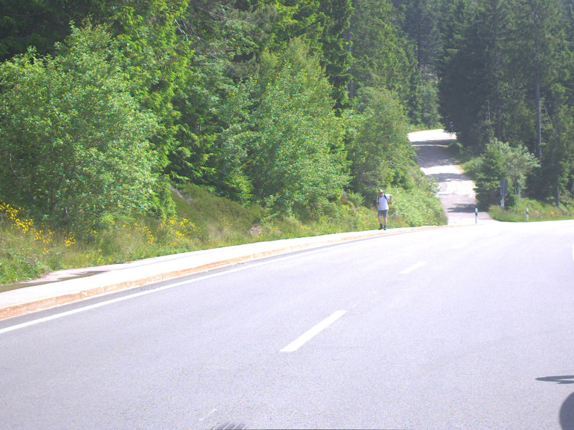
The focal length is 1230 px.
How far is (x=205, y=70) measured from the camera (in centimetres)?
4450

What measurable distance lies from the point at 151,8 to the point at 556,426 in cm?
2784

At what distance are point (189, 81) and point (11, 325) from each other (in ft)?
94.3

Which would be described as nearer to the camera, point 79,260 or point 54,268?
point 54,268

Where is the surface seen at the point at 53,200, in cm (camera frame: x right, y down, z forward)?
(-534, -33, 2821)

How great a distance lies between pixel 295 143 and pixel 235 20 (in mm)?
5249

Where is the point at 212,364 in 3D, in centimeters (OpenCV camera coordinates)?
(-65, 131, 1085)

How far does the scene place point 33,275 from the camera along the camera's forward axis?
2148cm

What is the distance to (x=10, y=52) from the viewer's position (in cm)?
3285

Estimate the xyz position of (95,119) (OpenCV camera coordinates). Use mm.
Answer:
(-4091, -2027, 26356)

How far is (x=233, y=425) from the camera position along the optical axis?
806 centimetres

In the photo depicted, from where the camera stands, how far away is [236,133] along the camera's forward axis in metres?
44.2

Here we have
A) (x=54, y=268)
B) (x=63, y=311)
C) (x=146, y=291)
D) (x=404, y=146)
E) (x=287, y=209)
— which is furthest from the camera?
(x=404, y=146)

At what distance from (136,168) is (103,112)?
4.97ft

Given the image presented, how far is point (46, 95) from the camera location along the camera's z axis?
1111 inches

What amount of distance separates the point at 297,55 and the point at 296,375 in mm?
43200

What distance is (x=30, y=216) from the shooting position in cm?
2594

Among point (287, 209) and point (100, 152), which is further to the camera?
point (287, 209)

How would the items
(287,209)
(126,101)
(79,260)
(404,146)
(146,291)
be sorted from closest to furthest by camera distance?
(146,291) → (79,260) → (126,101) → (287,209) → (404,146)

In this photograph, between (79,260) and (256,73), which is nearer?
(79,260)

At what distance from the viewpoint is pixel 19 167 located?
1049 inches

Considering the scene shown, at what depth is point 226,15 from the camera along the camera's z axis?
49497 millimetres

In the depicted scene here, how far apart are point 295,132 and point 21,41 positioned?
15269mm
